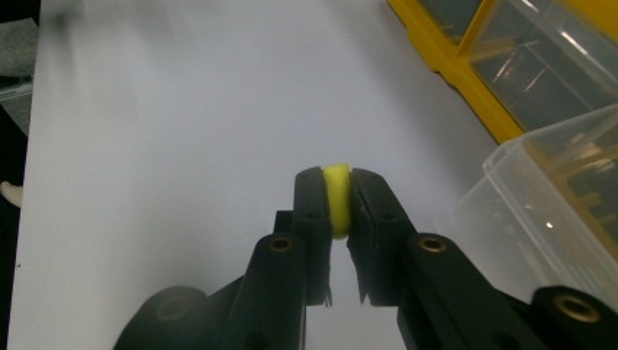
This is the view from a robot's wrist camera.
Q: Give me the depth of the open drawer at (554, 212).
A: about 12.0 centimeters
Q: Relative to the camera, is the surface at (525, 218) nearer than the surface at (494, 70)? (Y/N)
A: Y
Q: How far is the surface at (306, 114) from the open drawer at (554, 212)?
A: about 19.1 centimeters
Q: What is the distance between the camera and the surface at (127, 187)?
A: about 23.8 centimeters
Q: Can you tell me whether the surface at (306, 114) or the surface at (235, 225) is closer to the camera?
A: the surface at (235, 225)
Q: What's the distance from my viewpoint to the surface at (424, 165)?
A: about 24.8 centimeters
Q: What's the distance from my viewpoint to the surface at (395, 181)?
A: about 24.1 centimeters
